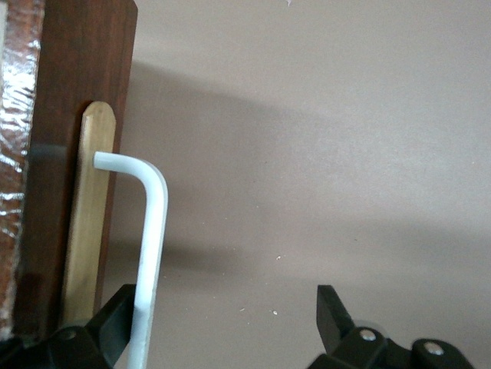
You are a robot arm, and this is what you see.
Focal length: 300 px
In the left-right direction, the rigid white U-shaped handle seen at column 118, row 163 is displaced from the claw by 4.4 centimetres left.
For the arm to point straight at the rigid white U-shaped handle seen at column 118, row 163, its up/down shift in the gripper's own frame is 7.6 centimetres up.
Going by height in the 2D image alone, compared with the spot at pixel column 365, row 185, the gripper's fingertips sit lower.
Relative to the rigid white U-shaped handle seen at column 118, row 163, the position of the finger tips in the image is lower.
